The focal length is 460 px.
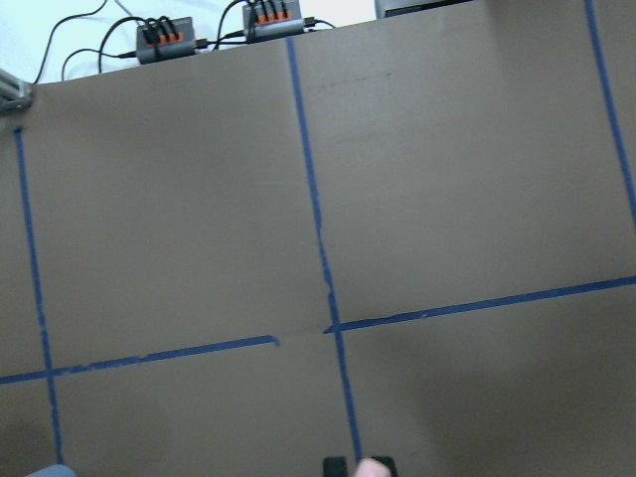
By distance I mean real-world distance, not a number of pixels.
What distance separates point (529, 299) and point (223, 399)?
1.358 ft

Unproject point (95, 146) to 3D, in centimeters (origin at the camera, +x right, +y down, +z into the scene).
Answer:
(-30.9, -12.5, 63.6)

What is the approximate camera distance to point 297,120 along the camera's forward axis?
619 millimetres

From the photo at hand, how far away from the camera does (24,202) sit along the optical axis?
638mm

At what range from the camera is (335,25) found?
2.335 ft

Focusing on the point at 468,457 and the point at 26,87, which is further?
the point at 26,87

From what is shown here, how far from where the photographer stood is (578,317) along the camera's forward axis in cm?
57.8

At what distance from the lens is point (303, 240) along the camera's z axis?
0.61 meters

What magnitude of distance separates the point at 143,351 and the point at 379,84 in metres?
0.47

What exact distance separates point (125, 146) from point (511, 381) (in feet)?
1.96

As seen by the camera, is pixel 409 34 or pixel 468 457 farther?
pixel 409 34

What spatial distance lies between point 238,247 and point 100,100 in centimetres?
28.6

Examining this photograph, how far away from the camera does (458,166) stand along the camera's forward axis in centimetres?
60.0

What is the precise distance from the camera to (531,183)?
59.3cm

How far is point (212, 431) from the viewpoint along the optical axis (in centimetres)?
59.7

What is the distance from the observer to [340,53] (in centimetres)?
62.2

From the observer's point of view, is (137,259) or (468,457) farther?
(137,259)

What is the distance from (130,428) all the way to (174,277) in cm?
20.6

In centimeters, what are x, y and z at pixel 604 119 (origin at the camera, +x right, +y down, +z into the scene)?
(36.9, -15.2, 59.2)

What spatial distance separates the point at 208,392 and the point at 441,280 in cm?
33.7

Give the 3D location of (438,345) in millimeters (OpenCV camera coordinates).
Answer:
(152, 138, 586)
